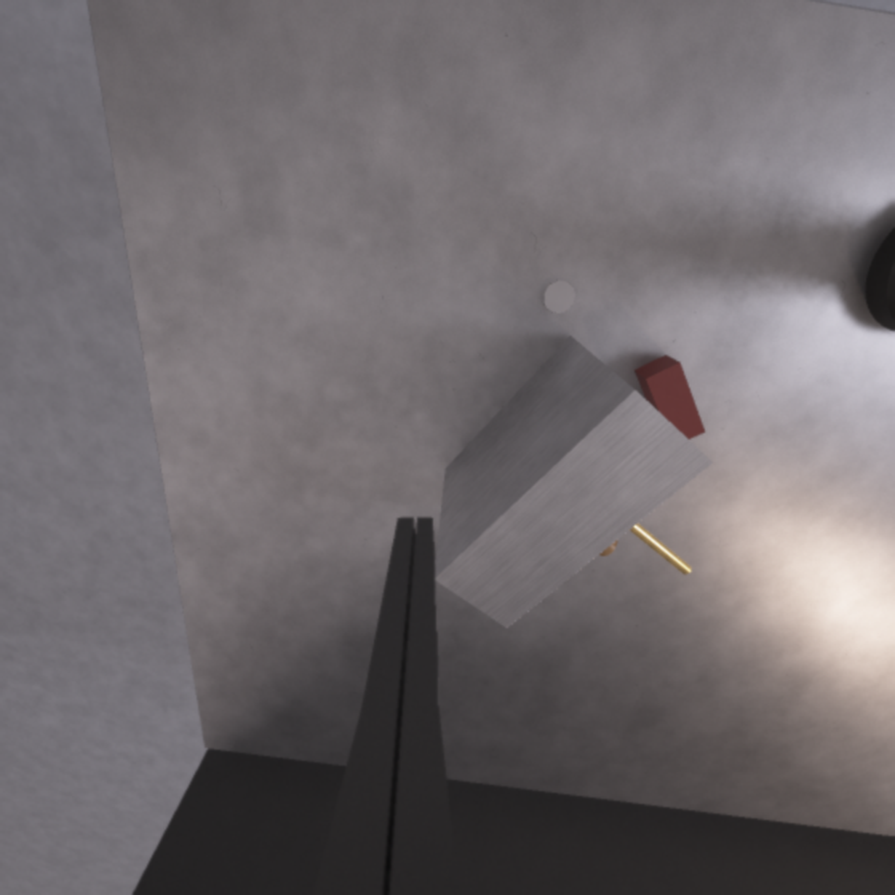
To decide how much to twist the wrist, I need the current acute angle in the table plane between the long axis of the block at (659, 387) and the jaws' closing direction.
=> about 61°
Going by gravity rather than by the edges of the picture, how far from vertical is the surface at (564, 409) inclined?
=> about 0°
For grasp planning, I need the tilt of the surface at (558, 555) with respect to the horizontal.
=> about 0°
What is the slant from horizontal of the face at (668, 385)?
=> about 0°
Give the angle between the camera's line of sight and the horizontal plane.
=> about 65°
